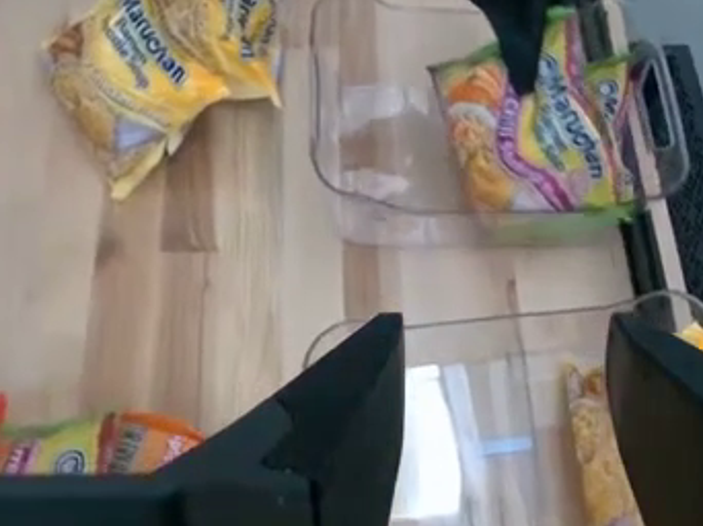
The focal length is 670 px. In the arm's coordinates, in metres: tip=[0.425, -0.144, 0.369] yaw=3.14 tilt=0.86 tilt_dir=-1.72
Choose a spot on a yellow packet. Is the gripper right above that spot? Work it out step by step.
Yellow packet: at (136, 89)
Going straight down, the gripper lands at: (366, 519)
Gap right in the picture ≈ -0.182 m
Gap up in the picture ≈ 0.272 m
Picture right, in the arm's axes = (cos(yaw), sin(yaw)) = (cos(3.14), sin(3.14)) = (-1.000, 0.002)
Picture up, in the arm's axes = (-sin(yaw), cos(yaw)) = (-0.002, -1.000)
Move = gap right * picture right + gap up * picture up = -0.182 * (-1.000, 0.002) + 0.272 * (-0.002, -1.000) = (0.181, -0.272) m
Goal = tip + move = (0.425, -0.144) + (0.181, -0.272) = (0.606, -0.416) m
Distance to move = sqrt(0.181^2 + (-0.272)^2) = 0.327 m
Lined up (within 0.02 m)? 0.327 >= 0.02, so no
